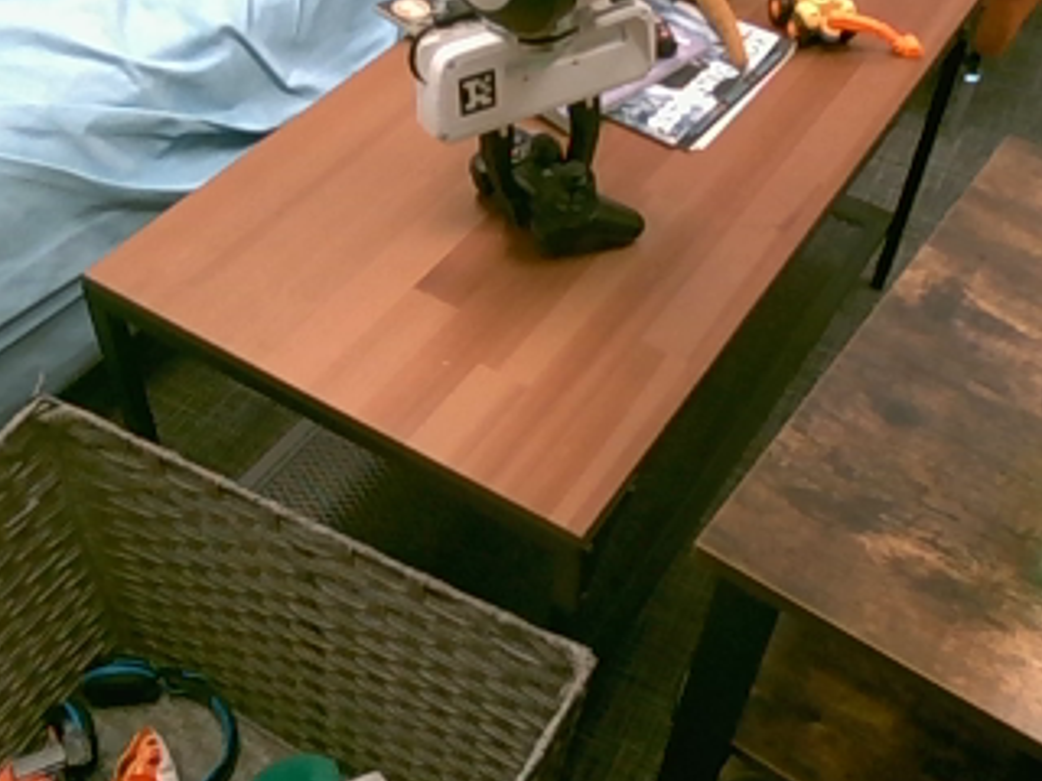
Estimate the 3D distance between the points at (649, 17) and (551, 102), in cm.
10.0
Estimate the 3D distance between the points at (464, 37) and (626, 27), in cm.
13.6
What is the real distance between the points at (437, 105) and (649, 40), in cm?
18.5
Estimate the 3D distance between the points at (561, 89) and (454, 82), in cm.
9.6
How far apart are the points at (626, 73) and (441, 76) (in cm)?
16.6
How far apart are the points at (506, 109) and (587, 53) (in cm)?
7.8
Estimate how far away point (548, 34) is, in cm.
80.1
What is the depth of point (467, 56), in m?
0.92
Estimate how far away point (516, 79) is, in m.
0.96
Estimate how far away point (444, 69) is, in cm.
92.0
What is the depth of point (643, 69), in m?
1.02
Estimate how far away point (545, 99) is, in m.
0.98
